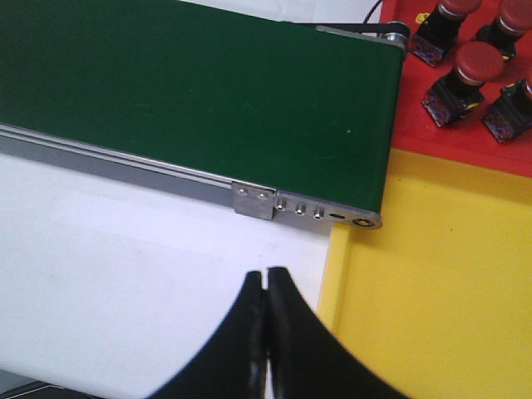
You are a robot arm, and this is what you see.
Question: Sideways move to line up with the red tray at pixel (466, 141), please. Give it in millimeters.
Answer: Right by 187 mm.

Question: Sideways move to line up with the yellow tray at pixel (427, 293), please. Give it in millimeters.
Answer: Right by 131 mm.

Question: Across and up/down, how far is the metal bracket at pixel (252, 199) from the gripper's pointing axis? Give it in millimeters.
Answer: Left by 13 mm, down by 48 mm.

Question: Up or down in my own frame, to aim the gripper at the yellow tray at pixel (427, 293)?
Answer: Down.

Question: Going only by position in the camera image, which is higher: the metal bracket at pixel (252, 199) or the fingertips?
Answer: The metal bracket at pixel (252, 199).

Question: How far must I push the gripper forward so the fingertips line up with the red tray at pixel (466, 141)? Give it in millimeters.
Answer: 285 mm.

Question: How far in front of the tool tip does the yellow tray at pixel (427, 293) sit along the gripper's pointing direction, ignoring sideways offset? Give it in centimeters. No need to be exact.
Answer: 19 cm.

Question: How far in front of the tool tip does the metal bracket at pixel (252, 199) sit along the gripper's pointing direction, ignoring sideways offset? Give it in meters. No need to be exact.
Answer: 0.20 m.

